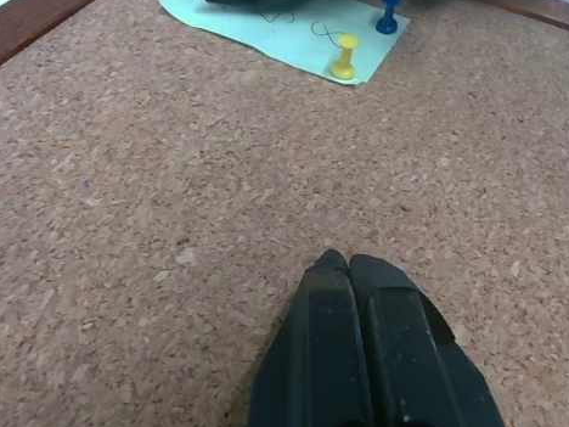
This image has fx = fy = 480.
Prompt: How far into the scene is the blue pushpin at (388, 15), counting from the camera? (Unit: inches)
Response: It's 6.5 in away.

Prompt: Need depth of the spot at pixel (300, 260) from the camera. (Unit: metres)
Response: It's 0.108 m away.

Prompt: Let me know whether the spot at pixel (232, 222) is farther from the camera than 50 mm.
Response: Yes

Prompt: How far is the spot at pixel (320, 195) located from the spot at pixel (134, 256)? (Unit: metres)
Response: 0.046 m

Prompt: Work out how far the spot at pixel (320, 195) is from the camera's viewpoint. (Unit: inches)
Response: It's about 4.7 in away.

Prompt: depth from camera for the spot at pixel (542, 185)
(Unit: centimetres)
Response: The depth is 13.0 cm.

